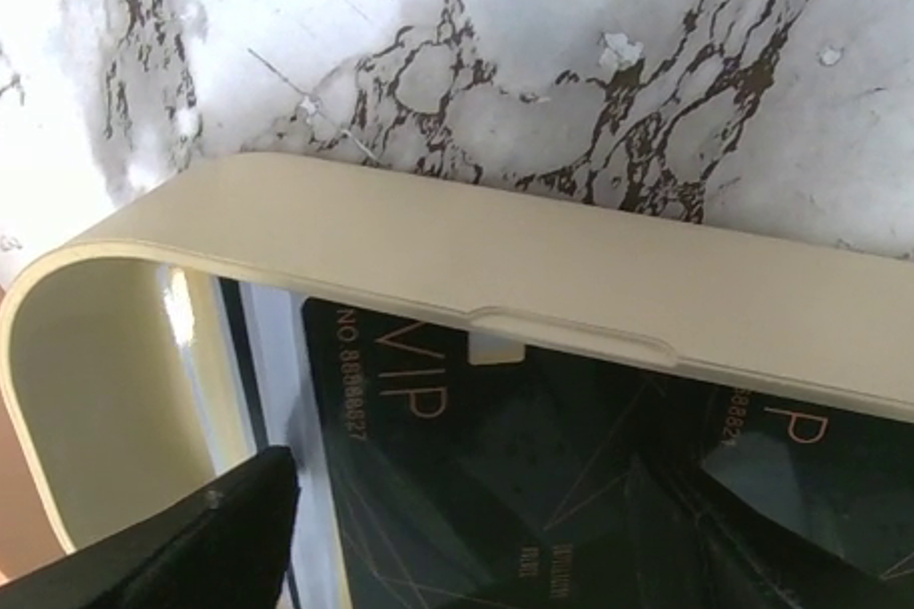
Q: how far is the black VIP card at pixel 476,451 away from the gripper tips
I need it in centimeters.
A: Close to 0.6 cm.
